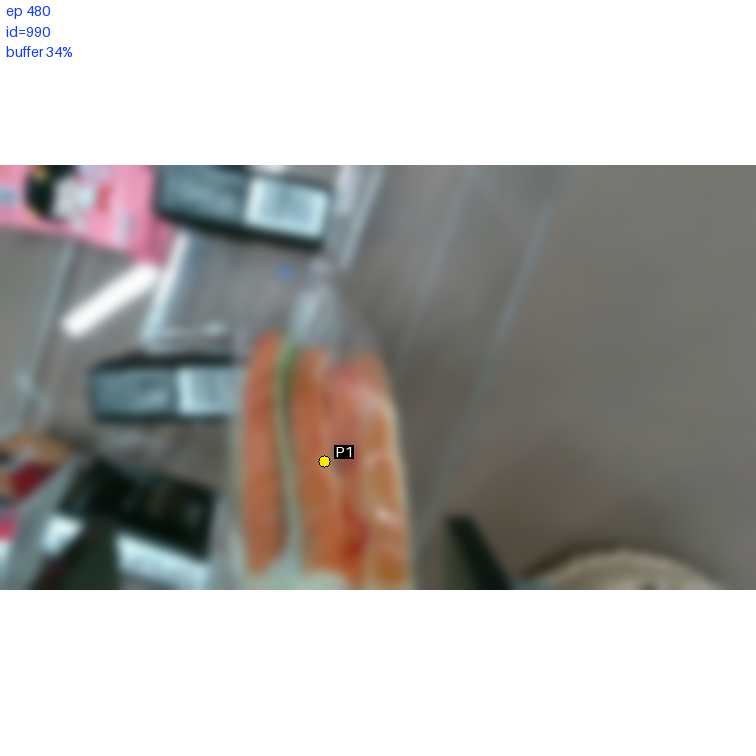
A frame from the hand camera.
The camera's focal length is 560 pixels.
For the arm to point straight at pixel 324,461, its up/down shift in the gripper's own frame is 15 mm up.
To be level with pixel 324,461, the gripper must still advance 9 mm.
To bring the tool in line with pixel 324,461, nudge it right.
